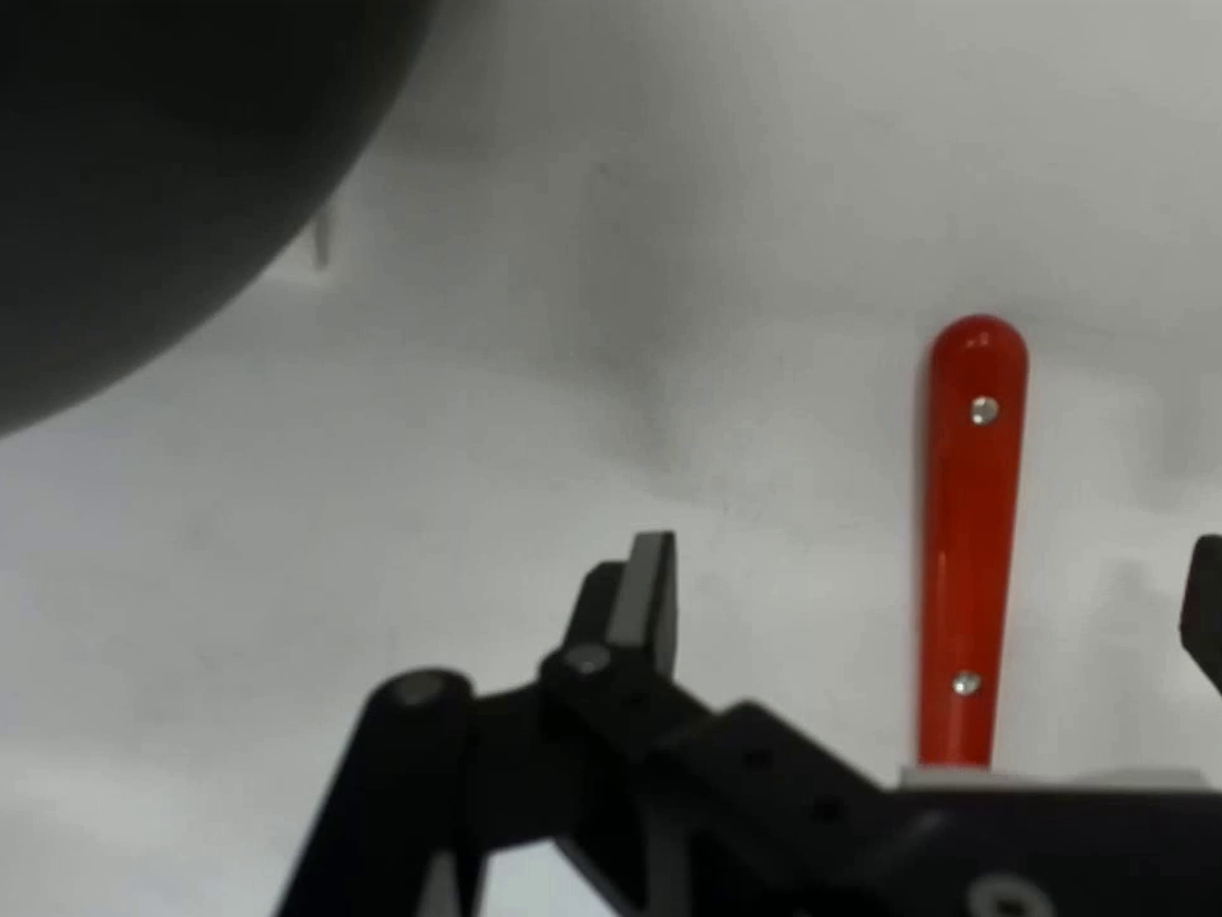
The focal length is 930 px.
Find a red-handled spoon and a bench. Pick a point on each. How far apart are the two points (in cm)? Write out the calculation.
Red-handled spoon: at (970, 541), depth ≈ 17.4 cm
Bench: at (318, 535), depth ≈ 18.6 cm
Difference in the image plane ≈ 12.7 cm
Depth difference = 18.6 - 17.4 = 1.2 cm
Distance = √(difference in the image plane² + depth difference²) = √(12.7² + 1.2²) = 12.8 cm
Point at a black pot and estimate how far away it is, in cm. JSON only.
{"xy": [115, 190], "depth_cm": 10.1}
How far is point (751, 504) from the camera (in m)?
0.18
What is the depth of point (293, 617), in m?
0.19
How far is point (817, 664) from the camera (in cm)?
18.6
